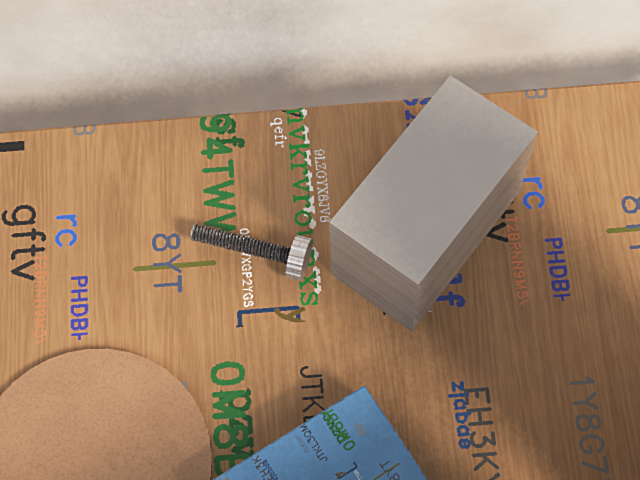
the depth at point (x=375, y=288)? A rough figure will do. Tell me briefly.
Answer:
Roughly 51 cm.
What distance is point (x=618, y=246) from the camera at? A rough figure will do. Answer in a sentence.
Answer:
The depth is 54 cm.
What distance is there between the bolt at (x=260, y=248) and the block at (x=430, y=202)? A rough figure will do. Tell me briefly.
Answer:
About 9 cm apart.
